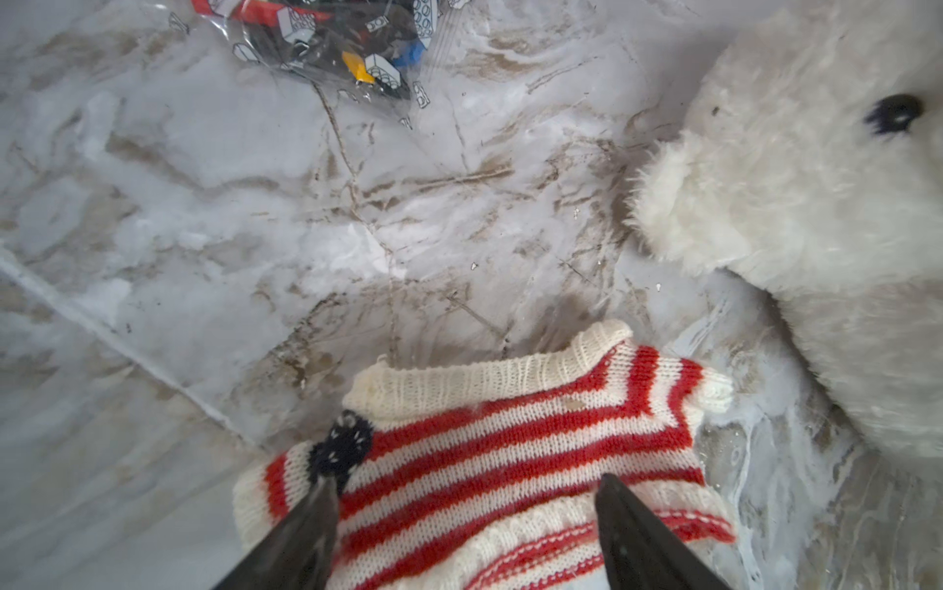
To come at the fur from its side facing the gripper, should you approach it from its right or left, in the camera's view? Left.
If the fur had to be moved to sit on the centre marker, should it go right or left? Left.
